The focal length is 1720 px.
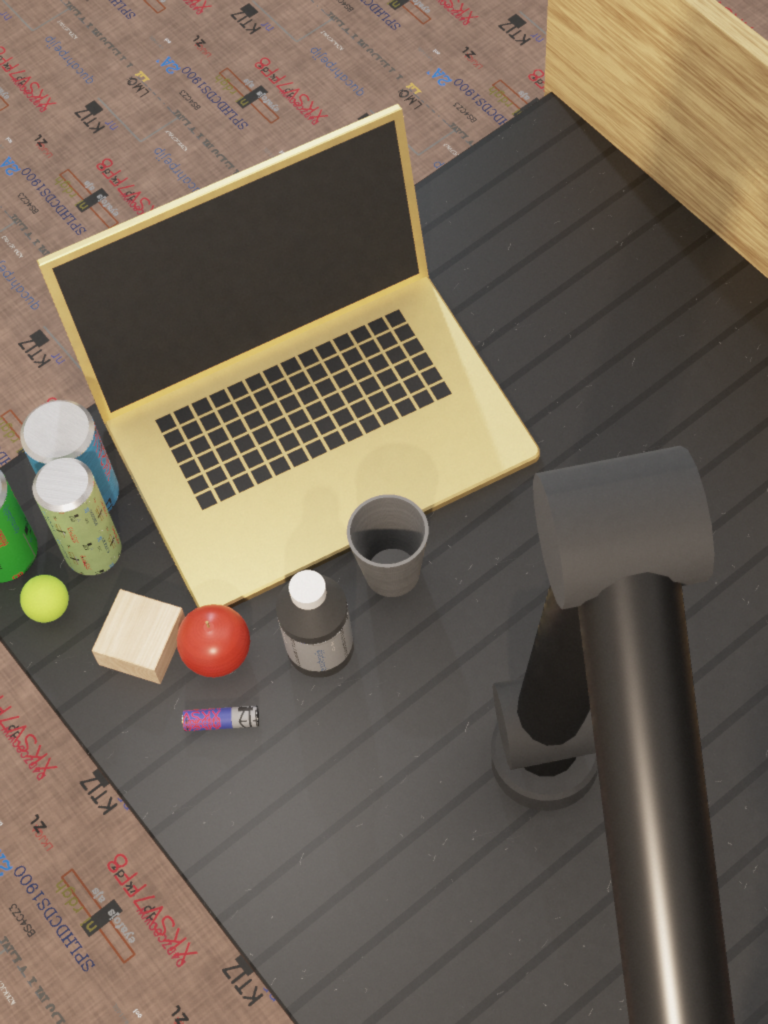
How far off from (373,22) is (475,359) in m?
1.566

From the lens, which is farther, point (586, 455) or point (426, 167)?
point (426, 167)

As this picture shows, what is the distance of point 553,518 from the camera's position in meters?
0.845

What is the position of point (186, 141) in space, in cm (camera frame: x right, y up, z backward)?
(-33.8, 63.5, -293.8)

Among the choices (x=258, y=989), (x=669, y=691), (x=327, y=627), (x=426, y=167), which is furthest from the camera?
(x=426, y=167)

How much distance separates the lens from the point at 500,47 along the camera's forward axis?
9.832 ft

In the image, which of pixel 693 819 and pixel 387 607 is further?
pixel 387 607

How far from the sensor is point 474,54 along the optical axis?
2.993 meters

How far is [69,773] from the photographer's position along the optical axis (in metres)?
2.415

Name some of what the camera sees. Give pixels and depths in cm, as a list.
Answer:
- cup (388, 542): 156.5 cm
- battery (220, 718): 149.1 cm

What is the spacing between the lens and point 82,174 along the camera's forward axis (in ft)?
9.569

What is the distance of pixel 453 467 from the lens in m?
1.601

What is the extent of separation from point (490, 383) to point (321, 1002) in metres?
0.598

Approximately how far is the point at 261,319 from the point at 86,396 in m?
1.123

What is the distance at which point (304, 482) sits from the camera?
5.256 feet

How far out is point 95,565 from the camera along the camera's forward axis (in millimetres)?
1562

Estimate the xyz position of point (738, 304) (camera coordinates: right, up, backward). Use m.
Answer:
(0.348, 0.203, -1.682)

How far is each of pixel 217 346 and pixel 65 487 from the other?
24.5 centimetres
